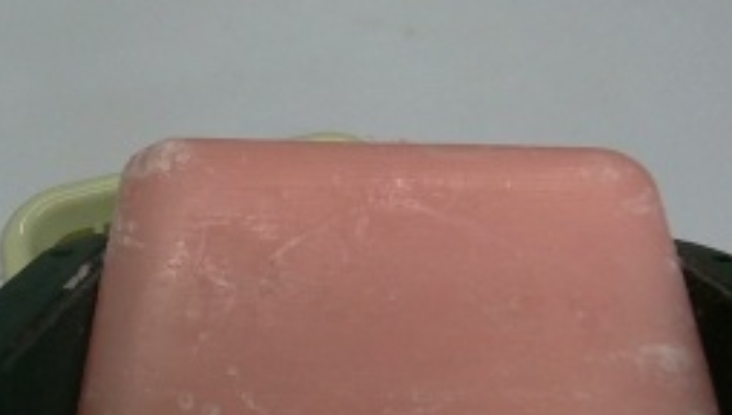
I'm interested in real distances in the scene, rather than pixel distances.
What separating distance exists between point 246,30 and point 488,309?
9.56 inches

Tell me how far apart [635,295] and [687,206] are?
0.704ft

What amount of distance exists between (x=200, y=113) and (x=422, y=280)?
0.199 metres

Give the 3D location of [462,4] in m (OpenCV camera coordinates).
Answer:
(0.048, -0.102, 0.325)

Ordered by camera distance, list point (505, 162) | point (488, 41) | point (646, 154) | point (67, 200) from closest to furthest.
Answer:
point (505, 162), point (67, 200), point (646, 154), point (488, 41)

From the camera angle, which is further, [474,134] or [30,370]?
[474,134]

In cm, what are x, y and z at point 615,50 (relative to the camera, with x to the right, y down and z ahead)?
(12.2, -7.7, 32.2)

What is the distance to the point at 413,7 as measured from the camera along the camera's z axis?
0.317m

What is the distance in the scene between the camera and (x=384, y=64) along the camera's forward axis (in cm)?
28.8

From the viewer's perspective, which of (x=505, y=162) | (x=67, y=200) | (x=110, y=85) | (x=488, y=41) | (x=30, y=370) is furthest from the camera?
(x=488, y=41)

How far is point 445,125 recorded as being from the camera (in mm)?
272

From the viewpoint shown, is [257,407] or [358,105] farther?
[358,105]

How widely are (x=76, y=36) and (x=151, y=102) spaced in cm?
5.3

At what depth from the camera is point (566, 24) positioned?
0.328m

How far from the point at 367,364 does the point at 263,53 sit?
0.763ft

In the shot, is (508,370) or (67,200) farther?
(67,200)

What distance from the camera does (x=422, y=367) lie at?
0.070 metres

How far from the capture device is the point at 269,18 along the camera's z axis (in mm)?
295

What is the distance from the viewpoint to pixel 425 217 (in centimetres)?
8.0

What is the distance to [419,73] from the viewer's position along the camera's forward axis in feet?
0.947

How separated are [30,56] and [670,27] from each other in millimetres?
313

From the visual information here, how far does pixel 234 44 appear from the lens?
0.281 m

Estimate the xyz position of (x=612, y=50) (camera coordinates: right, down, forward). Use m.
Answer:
(0.121, -0.077, 0.321)
